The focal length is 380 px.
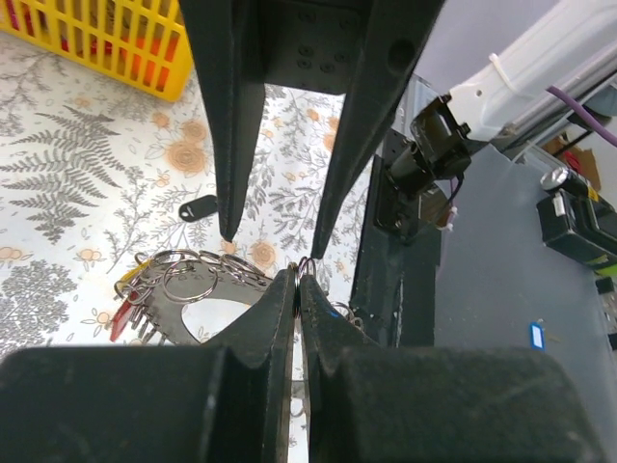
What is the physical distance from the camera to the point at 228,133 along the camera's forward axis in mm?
133

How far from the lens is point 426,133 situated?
18.61 inches

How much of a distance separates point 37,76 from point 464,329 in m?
0.58

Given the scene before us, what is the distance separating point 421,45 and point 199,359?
11.2 centimetres

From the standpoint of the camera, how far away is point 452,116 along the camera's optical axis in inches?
17.64

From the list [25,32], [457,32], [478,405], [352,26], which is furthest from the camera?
[457,32]

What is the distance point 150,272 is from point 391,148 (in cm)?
40.9

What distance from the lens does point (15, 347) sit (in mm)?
287

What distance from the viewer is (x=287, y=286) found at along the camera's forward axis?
122mm

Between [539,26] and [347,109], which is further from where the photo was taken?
[539,26]

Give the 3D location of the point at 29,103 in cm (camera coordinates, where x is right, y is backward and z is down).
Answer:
(-27.4, -37.7, -13.2)

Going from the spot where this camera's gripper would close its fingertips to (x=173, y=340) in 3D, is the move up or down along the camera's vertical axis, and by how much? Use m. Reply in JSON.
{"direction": "down", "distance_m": 0.074}

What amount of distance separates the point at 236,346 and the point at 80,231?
32.9 centimetres

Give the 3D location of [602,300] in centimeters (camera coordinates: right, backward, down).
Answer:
(55.3, -68.6, 12.0)

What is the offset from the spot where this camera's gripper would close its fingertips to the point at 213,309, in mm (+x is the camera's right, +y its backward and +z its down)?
(-83, -217, 54)

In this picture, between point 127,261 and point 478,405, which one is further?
point 127,261

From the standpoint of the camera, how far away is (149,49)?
1.239 feet

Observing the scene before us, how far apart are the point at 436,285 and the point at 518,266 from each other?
202mm

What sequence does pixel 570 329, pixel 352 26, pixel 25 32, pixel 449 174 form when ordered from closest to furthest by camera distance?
pixel 352 26 < pixel 25 32 < pixel 449 174 < pixel 570 329

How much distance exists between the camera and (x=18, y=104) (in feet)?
1.22

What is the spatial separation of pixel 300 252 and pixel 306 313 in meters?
0.34

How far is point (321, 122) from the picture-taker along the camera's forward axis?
55.9 centimetres

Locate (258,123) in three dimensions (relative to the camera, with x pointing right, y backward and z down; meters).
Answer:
(-0.018, -0.164, -0.048)

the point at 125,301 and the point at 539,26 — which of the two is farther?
the point at 539,26

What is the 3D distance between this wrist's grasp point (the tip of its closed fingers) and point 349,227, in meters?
0.35

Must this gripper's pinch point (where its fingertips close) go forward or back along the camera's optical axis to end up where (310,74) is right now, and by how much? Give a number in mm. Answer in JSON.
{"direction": "back", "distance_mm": 28}

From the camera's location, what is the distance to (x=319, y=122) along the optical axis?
0.56 m
